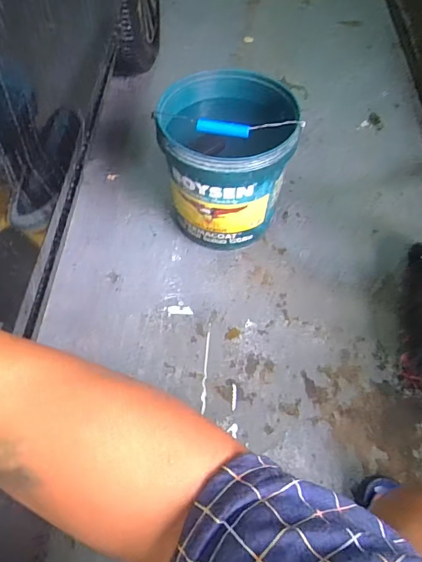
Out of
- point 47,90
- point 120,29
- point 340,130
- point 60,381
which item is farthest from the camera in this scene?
point 340,130

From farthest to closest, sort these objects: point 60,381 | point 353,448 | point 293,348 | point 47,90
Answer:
point 293,348, point 353,448, point 47,90, point 60,381

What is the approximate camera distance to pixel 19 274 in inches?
21.67

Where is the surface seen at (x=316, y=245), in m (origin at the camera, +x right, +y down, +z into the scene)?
(0.279, -0.095, 1.154)

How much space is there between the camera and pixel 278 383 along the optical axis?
0.915 m

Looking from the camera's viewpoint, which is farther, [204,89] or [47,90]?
[204,89]

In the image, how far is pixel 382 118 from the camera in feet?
4.862

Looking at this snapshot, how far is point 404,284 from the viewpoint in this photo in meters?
1.011

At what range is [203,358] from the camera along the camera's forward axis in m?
0.947

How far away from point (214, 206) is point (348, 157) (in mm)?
626

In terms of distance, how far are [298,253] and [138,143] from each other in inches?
24.32

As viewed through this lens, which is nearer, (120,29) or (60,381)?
(60,381)

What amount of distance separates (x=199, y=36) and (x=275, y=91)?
3.451 ft

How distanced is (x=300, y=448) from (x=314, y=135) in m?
0.976

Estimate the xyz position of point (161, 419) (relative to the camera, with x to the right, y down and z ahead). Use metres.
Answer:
(-0.028, 0.077, 0.242)

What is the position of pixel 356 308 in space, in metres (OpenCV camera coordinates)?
(0.343, 0.065, 1.028)

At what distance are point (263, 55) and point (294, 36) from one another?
0.841 feet

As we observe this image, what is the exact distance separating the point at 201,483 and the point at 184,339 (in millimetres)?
752

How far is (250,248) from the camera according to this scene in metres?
1.111

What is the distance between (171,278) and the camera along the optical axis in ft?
3.513

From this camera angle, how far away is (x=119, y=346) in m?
0.965

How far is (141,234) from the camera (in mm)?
1156

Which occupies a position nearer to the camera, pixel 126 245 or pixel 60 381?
pixel 60 381
